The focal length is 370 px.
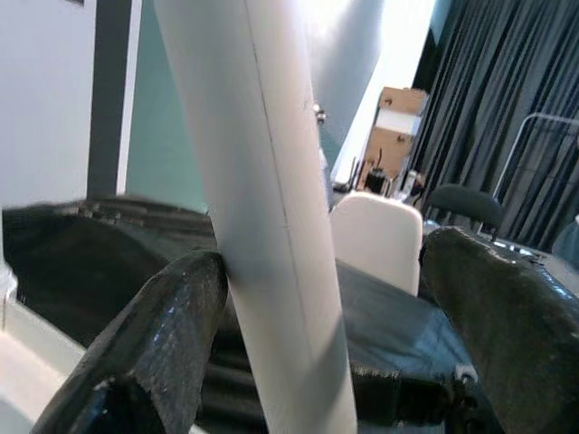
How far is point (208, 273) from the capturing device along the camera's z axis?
0.280 feet

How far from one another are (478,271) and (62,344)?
0.321 m

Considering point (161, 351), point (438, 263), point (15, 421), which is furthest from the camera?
point (15, 421)

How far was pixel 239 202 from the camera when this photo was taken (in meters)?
0.085

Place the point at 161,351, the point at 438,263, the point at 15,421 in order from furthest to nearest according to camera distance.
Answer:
1. the point at 15,421
2. the point at 438,263
3. the point at 161,351

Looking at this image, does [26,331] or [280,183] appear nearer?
[280,183]

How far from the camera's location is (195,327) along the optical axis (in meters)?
0.074

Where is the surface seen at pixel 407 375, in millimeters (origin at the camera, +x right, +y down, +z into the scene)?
(54, 76, 173)

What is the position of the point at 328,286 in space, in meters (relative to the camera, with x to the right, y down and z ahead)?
(0.010, 0.019, 0.098)

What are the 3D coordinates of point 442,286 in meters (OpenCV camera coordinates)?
(0.037, 0.018, 0.091)

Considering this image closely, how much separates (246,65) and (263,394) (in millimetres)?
92

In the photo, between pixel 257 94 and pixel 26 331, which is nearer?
pixel 257 94

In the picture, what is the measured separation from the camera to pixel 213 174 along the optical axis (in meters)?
0.085

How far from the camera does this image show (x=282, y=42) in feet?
0.252

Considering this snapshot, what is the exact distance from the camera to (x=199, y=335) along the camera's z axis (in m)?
0.075

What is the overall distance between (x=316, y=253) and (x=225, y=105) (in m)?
0.042

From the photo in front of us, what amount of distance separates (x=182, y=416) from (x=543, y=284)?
7.0 centimetres

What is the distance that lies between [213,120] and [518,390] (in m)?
0.079

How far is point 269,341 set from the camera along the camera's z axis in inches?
3.87

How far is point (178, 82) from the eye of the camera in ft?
0.271

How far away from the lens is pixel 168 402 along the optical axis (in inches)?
2.40

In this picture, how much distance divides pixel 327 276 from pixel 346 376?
0.117 ft
